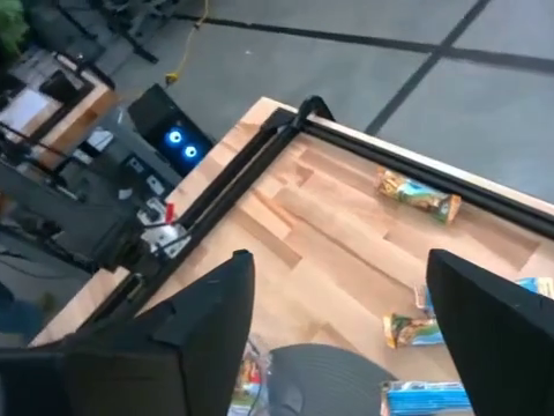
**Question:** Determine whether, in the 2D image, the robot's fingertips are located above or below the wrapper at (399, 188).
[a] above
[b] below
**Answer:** [b] below

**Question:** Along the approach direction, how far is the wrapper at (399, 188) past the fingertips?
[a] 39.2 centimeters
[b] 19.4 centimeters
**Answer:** [a] 39.2 centimeters

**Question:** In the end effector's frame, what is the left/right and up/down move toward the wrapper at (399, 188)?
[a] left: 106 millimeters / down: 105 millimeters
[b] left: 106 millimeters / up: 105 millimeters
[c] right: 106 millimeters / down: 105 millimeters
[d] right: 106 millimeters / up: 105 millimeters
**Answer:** [c] right: 106 millimeters / down: 105 millimeters

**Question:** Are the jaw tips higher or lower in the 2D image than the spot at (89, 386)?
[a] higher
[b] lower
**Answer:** [a] higher

